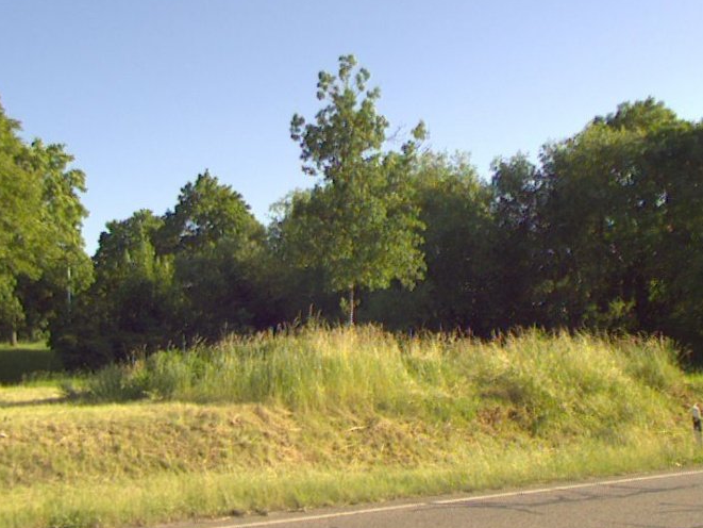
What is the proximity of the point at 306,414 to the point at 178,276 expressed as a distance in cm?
5118

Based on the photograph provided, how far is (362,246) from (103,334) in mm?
35060

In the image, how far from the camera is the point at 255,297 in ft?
216

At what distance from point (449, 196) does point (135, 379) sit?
99.9 feet

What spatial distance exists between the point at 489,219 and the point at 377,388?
28.3 metres

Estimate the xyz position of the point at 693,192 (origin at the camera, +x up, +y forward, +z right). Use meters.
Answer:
(2.94, 49.53, 15.13)

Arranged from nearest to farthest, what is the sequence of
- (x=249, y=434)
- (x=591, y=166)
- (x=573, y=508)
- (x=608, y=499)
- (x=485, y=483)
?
(x=573, y=508) < (x=608, y=499) < (x=485, y=483) < (x=249, y=434) < (x=591, y=166)

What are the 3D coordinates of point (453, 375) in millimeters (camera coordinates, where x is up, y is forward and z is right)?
(-2406, 23823, 2248)

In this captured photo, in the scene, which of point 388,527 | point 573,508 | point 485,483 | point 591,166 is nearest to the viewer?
point 388,527

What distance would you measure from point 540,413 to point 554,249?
3396cm

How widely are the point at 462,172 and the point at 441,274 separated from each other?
5.32 metres

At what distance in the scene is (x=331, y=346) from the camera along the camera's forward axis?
71.0 feet

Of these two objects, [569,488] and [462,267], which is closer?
[569,488]

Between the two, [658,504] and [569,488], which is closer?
[658,504]

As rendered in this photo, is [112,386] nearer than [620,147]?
Yes

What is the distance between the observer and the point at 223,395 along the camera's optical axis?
63.5ft

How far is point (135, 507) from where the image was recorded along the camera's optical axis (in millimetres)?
10485

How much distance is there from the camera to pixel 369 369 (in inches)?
848

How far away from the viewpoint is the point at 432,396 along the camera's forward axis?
21.4 m

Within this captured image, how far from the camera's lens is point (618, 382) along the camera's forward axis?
85.6 ft

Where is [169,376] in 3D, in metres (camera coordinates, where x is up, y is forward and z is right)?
(-2.19, 21.08, -3.70)

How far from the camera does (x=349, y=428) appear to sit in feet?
62.0

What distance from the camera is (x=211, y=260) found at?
66646mm
